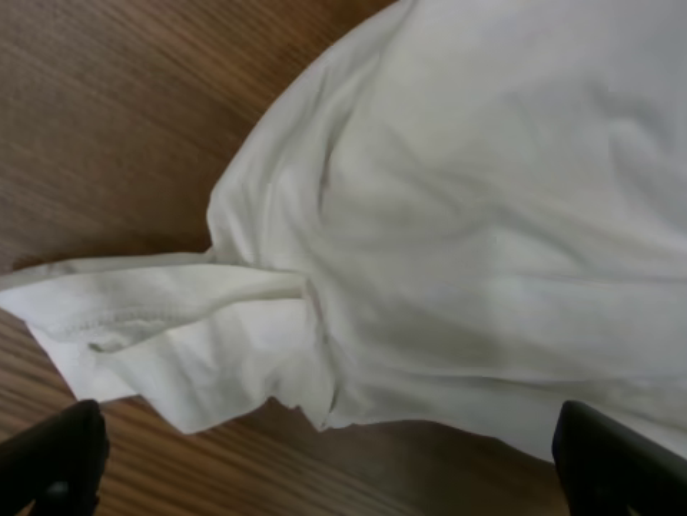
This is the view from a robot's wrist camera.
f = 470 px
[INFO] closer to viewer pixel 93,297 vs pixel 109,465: pixel 93,297
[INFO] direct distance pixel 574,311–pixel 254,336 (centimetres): 16
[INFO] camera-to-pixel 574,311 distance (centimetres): 24
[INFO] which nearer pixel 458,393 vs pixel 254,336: pixel 254,336
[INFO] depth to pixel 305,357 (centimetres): 21
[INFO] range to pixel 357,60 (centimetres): 18
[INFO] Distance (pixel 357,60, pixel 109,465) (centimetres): 21
